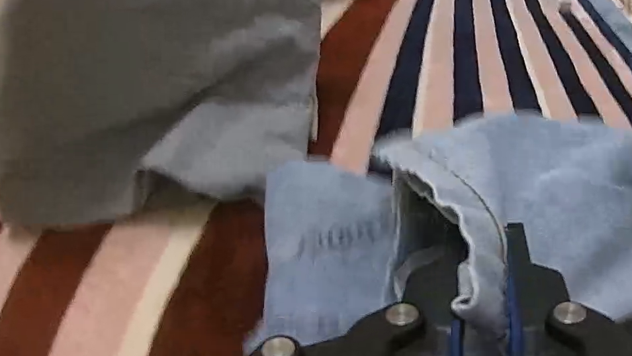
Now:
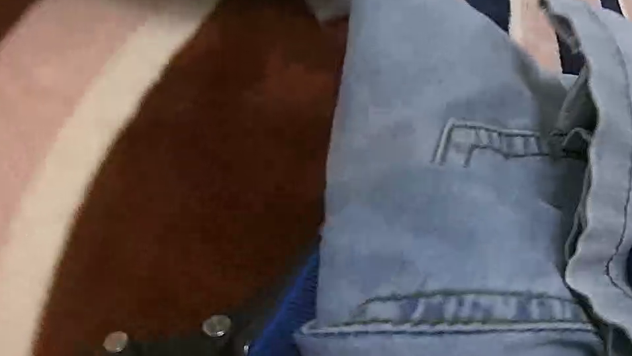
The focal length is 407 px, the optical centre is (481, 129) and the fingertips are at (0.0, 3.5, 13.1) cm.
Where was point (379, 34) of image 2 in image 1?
[275, 214]
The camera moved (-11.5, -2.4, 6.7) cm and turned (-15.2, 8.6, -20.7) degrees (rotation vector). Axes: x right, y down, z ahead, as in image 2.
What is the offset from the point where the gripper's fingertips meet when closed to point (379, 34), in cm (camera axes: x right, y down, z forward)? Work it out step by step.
Match in image 1: (275, 214)
Lens distortion: too large to triangulate
Estimated depth: about 11.5 cm
Right of the camera: about -3.0 cm
Down from the camera: about -2.8 cm
From the fingertips = (right, down, depth) - fingertips = (-3.0, -2.8, 11.5) - (0.0, 3.5, 13.1) = (-3.0, -6.3, -1.6) cm
Between the fingers? no
